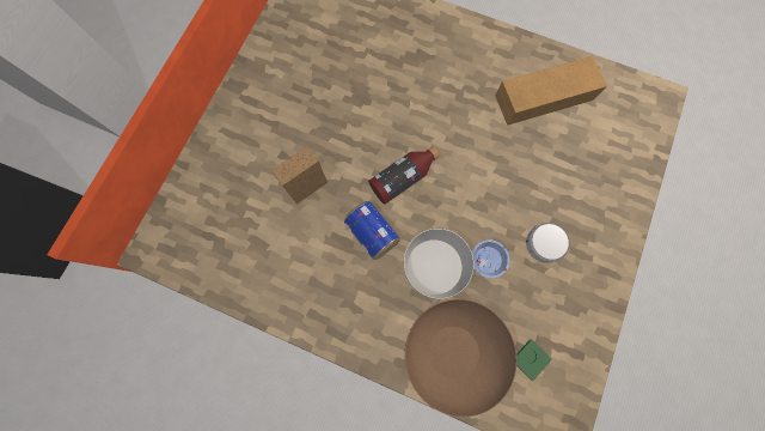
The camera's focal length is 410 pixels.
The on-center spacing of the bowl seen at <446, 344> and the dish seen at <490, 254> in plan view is 212mm.
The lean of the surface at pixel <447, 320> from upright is 57°.
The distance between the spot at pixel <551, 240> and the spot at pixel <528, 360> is 259mm.
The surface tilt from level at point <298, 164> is 1°.
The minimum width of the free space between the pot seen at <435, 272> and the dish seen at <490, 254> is 12mm.
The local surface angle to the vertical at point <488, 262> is 90°.
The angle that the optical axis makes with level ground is 77°.
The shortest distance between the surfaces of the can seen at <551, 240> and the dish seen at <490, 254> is 50mm.
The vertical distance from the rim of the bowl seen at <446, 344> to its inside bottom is 77mm.
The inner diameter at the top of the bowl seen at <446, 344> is 211mm.
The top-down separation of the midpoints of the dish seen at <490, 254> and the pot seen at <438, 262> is 120mm.
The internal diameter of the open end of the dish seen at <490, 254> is 74mm.
